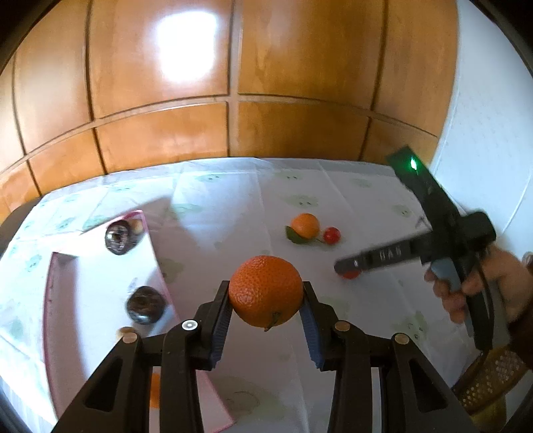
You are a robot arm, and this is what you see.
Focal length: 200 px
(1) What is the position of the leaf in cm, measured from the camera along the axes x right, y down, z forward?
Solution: (3.9, 0.6, 28.2)
